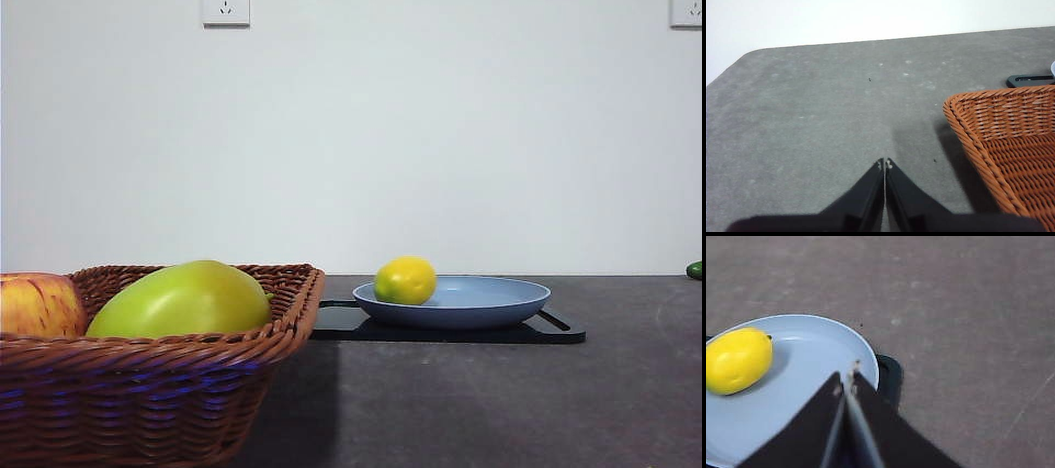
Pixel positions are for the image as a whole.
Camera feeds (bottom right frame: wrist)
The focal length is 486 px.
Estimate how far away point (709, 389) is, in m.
0.46
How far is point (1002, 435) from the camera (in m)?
0.43
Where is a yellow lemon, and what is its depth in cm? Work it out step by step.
Pixel: (733, 360)
Edge pixels: (720, 335), (746, 388)
Size in the image = √((746 - 720)² + (388 - 335)²) = 59 px
True size ≈ 5.5 cm
Depth = focal length × true size / size in the image = 486 × 5.5 / 59 = 45.3 cm
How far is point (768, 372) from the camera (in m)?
0.49
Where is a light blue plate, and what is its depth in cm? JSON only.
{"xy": [805, 356], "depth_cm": 51.0}
